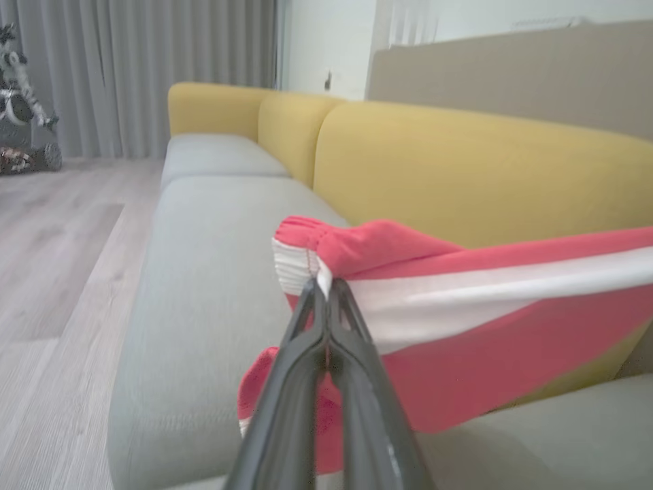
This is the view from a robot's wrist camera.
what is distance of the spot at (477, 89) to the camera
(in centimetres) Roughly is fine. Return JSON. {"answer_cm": 101}
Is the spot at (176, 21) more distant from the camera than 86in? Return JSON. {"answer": true}
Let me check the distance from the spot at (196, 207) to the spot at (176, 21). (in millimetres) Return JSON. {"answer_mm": 2742}
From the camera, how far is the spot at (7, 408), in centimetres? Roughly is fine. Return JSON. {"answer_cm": 69}
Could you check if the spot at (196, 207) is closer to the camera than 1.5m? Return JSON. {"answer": true}
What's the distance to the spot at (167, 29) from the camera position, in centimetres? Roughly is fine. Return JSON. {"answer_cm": 281}
